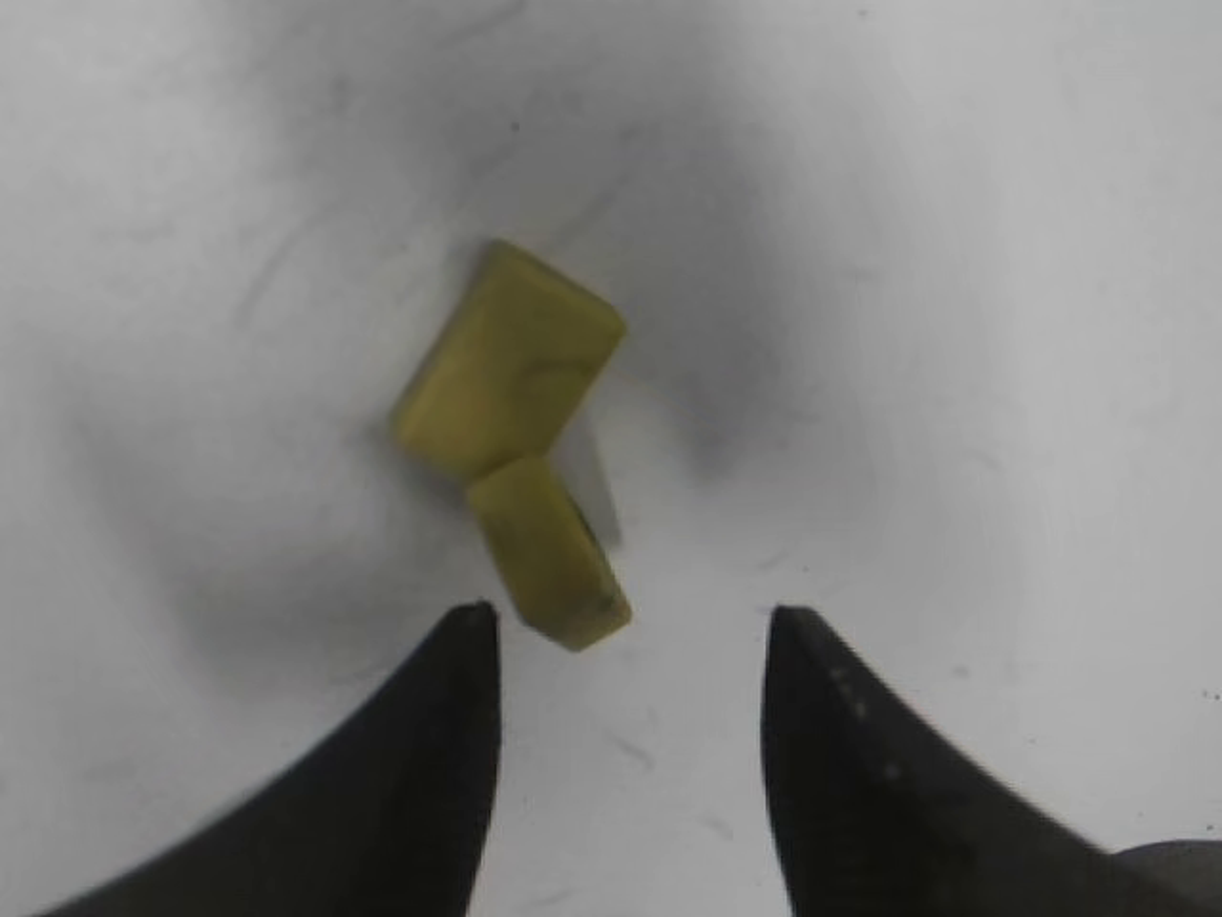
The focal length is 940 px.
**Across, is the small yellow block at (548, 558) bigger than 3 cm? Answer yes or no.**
No

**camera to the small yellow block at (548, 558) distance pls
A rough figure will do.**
13 cm

